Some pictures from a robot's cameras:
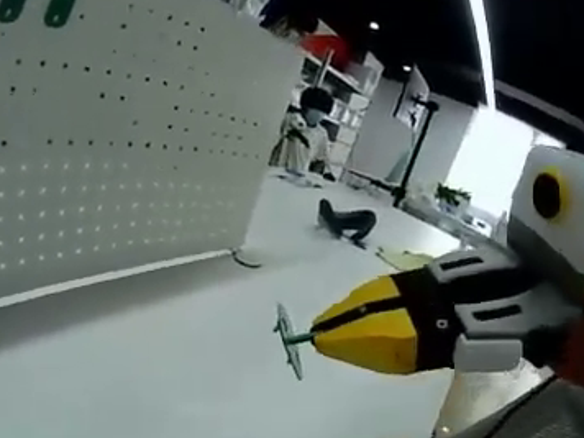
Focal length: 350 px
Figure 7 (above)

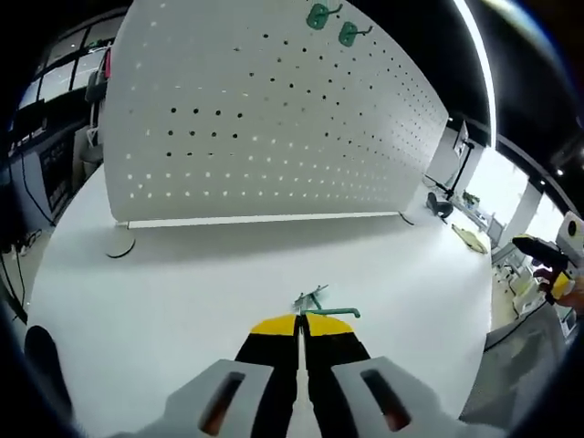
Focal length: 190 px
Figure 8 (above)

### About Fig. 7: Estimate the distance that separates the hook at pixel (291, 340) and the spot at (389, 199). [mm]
2205 mm

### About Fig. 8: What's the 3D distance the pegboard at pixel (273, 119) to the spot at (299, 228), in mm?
176 mm

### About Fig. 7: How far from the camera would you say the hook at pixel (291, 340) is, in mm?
159 mm

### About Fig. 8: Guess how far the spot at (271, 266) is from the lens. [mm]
232 mm

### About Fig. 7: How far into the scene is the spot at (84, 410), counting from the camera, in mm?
215 mm

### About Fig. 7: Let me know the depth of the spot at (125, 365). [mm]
283 mm

